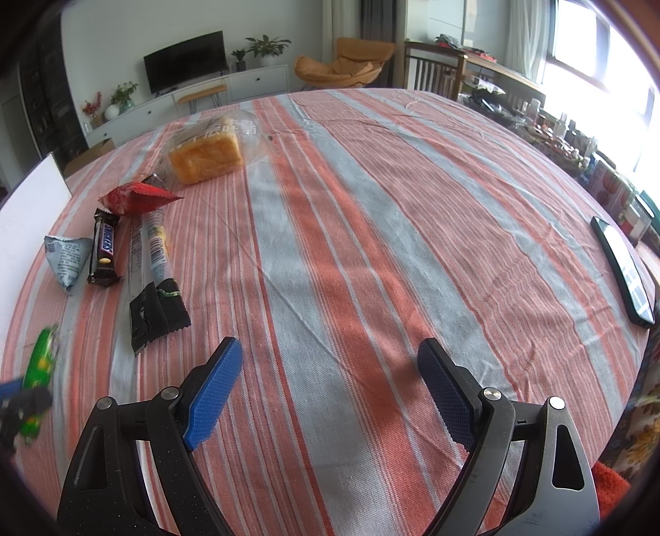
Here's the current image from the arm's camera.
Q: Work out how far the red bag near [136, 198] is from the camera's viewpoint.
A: I'd say 6.1 in.
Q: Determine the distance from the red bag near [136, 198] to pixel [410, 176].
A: About 9.3 in, straight-line.
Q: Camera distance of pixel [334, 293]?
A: It's about 5.3 in away.
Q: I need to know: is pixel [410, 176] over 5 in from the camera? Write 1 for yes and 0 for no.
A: 1
